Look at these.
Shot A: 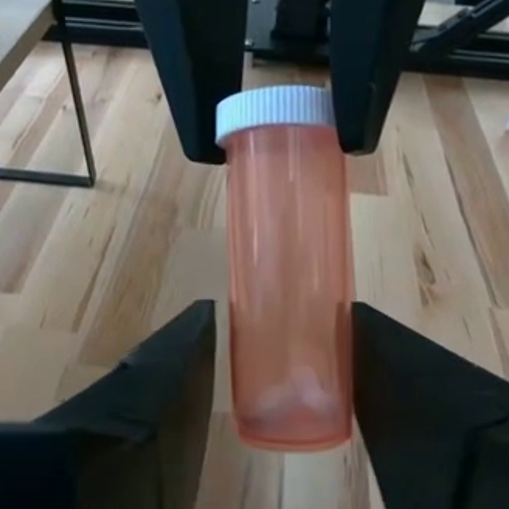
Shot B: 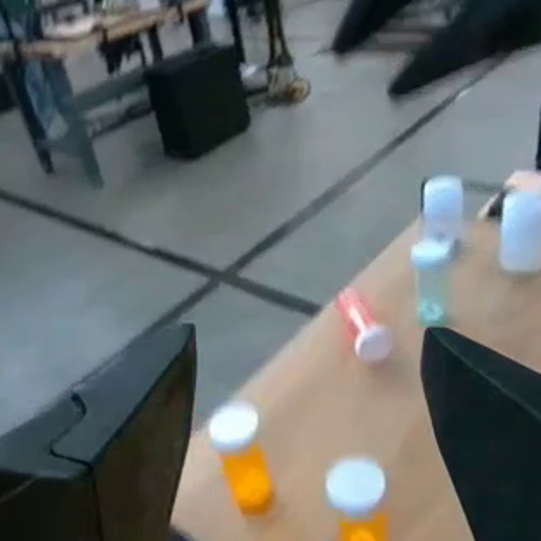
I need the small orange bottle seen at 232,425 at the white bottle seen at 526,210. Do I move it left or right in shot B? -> right
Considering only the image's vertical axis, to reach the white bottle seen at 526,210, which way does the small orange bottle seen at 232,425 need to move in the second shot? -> up
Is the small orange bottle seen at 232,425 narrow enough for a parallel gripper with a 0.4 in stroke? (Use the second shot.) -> no
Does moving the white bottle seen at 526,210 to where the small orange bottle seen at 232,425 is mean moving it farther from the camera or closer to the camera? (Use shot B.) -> closer
